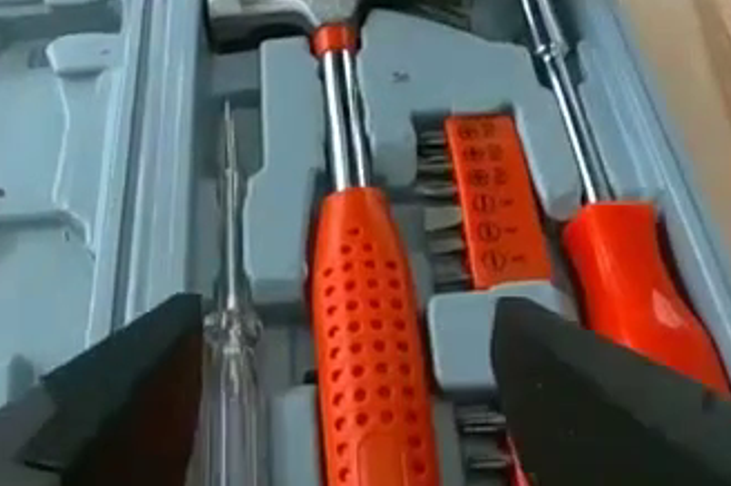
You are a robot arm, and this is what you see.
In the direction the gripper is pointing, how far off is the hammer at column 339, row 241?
5.4 centimeters.
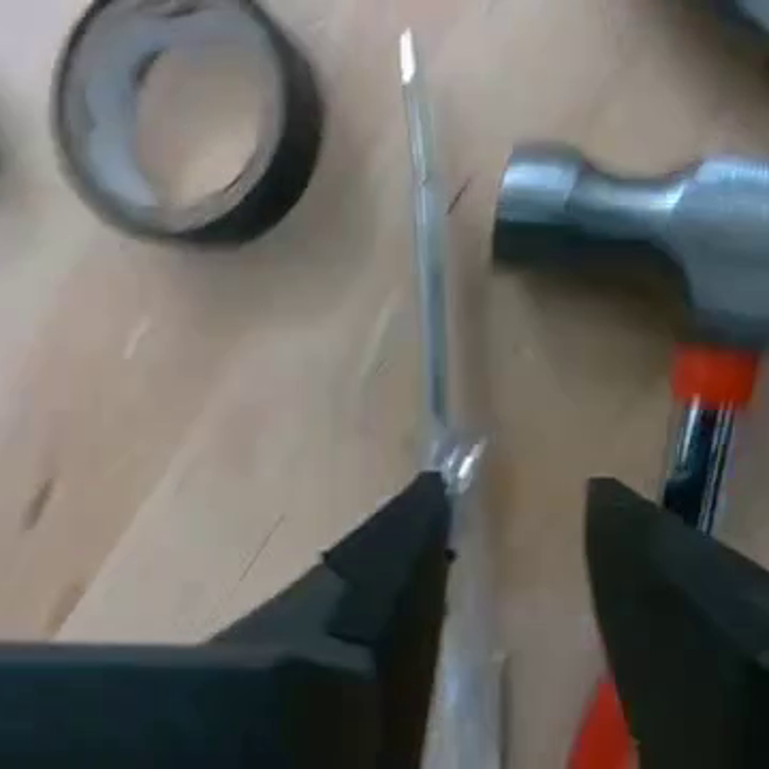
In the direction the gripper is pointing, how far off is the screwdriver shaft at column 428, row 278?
2.2 centimeters.
